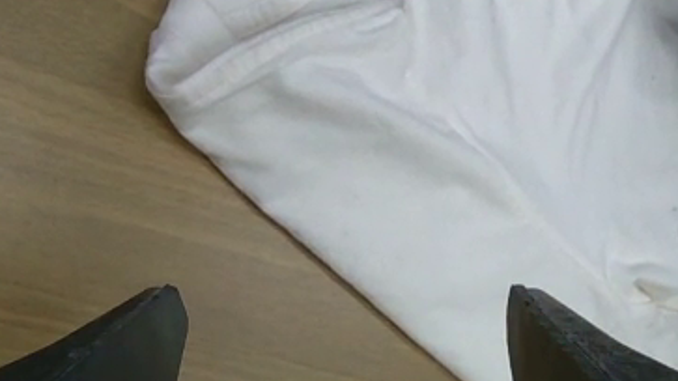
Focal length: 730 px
**Question:** So if I just push forward from here, do I pass within 4 centimeters of the cloth at pixel (452,79)?
**Answer:** No.

**Question:** If we only count the gripper's forward direction, how far is the cloth at pixel (452,79) from the fingertips? Round it.
**Answer:** 17 centimeters.

